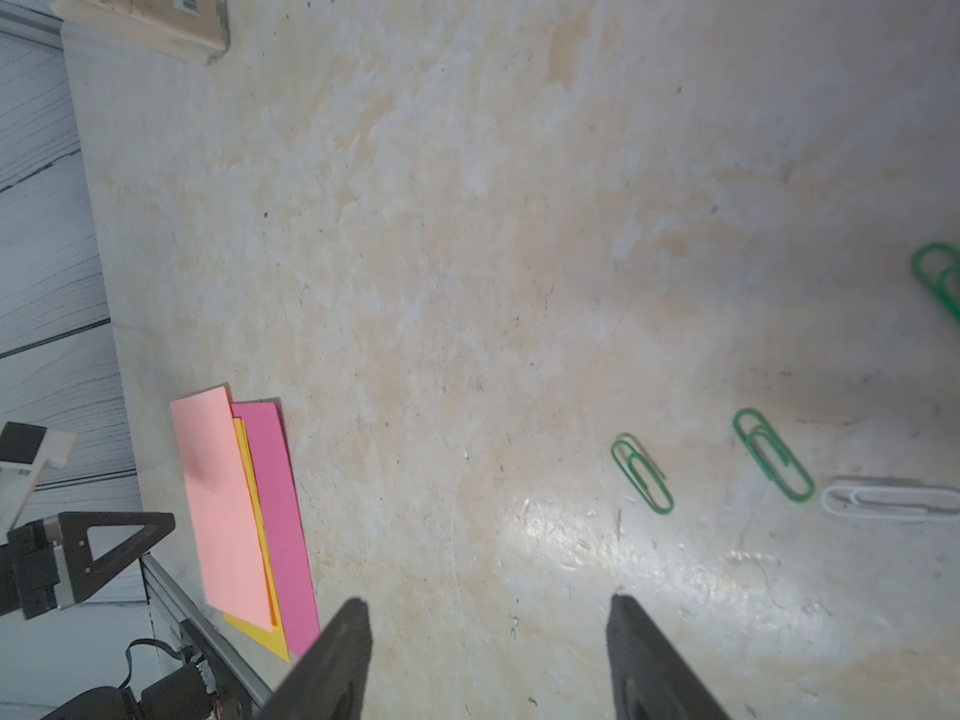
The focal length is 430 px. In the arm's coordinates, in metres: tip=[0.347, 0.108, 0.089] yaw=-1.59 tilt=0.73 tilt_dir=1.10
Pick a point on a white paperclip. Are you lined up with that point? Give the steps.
White paperclip: at (848, 499)
Where the gripper would land if lowered straight down: (628, 485)
Gap right in the picture ≈ 0.060 m
Gap up in the picture ≈ 0.014 m (as if seen from straight overhead; perspective puts the point's pixel below the landing spot)
Picture right, in the arm's axes = (cos(yaw), sin(yaw)) = (cos(-1.59), sin(-1.59)) = (-0.019, -1.000)
Picture up, in the arm's axes = (-sin(yaw), cos(yaw)) = (1.000, -0.019)
Move = gap right × picture right + gap up × picture up = 0.060 × (-0.019, -1.000) + 0.014 × (1.000, -0.019) = (0.013, -0.060) m
New position = tip + move = (0.347, 0.108) + (0.013, -0.060) = (0.360, 0.048) m
Distance to move = √(0.013² + (-0.060)²) = 0.061 m
Lined up (within 0.02 m)? 0.061 ≥ 0.02, so no
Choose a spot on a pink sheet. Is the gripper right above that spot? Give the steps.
Pink sheet: at (214, 470)
Where the gripper would land if lowered straight down: (628, 485)
Gap right in the picture ≈ -0.408 m
Gap up in the picture ≈ -0.103 m (as if seen from straight overhead; perspective puts the point's pixel above the landing spot)
Picture right, in the arm's axes = (cos(yaw), sin(yaw)) = (cos(-1.59), sin(-1.59)) = (-0.019, -1.000)
Picture up, in the arm's axes = (-sin(yaw), cos(yaw)) = (1.000, -0.019)
Move = gap right × picture right + gap up × picture up = -0.408 × (-0.019, -1.000) + (-0.103) × (1.000, -0.019) = (-0.095, 0.410) m
New position = tip + move = (0.347, 0.108) + (-0.095, 0.410) = (0.252, 0.518) m
Distance to move = √((-0.095)² + 0.410²) = 0.421 m
Lined up (within 0.02 m)? 0.421 ≥ 0.02, so no
